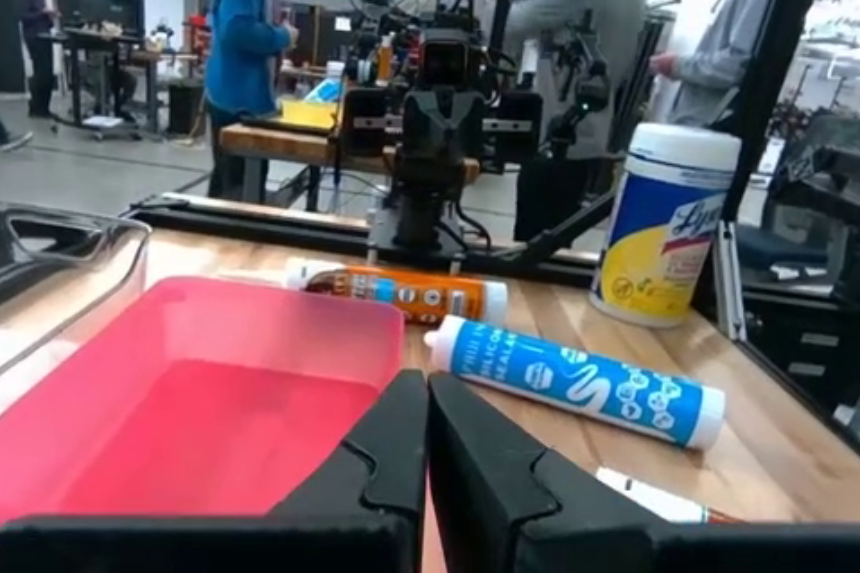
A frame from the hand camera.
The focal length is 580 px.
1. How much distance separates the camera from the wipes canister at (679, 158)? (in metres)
Around 0.604m.
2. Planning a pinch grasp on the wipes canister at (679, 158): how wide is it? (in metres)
0.105m wide.
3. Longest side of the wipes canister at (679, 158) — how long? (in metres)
I'd guess 0.215m.
